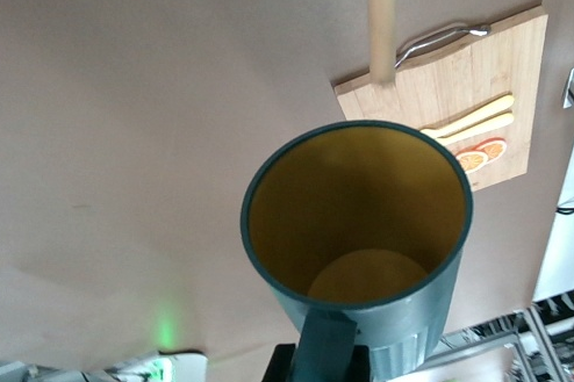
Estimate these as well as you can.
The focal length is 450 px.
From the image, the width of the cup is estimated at 85 millimeters.
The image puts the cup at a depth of 231 millimeters.
